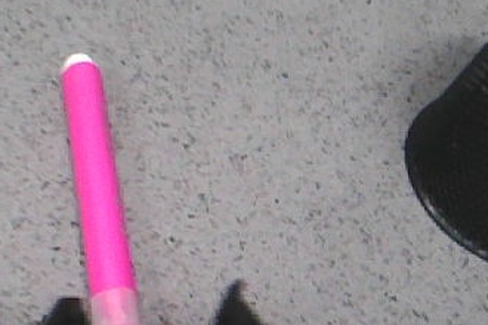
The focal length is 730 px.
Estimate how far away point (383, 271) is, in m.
0.27
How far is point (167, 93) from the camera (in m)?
0.30
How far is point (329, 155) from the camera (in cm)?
29.4
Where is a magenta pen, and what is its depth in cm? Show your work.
Pixel: (98, 210)
Edge pixels: (82, 234), (124, 228)
Apparent span = sqrt((124 - 82)^2 + (234 - 228)^2) = 42 px
True span ≈ 1.5 cm
Distance = focal length * true span / apparent span = 730 * 1.5 / 42 = 26.1 cm
